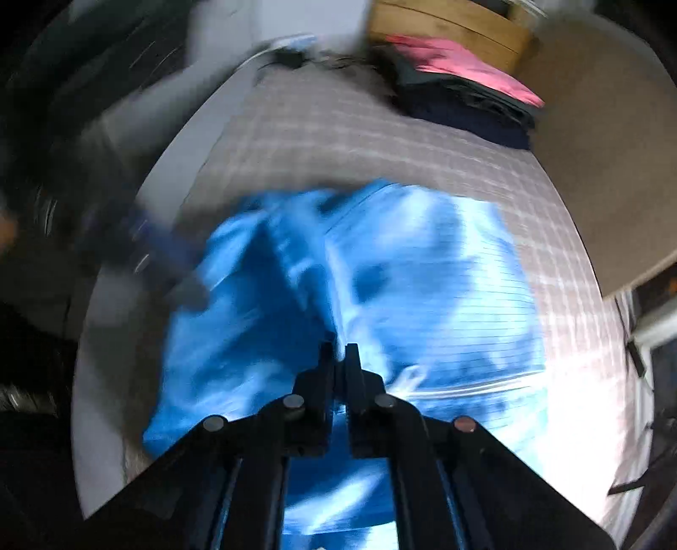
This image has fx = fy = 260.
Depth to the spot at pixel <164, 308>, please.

15.8 cm, roughly.

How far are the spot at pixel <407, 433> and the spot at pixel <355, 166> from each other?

~24.2 cm

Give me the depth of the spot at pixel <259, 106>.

It's roughly 29.0 cm from the lens.

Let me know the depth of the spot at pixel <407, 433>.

Looks like 6.2 cm.

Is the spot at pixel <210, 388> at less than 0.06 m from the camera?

No.

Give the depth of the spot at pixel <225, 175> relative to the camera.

It's about 22.1 cm away.

